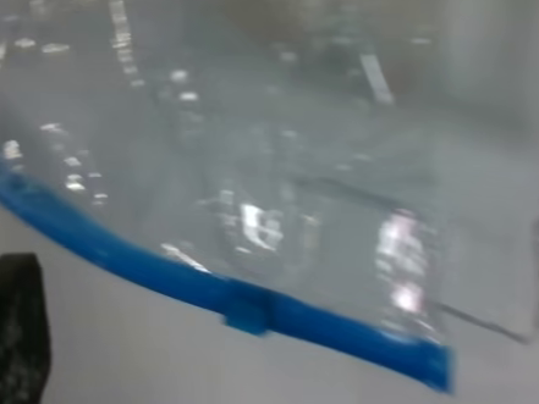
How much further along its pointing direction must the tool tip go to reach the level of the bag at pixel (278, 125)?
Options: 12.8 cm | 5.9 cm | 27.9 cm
12.8 cm
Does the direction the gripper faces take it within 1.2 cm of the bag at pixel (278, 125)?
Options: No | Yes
No
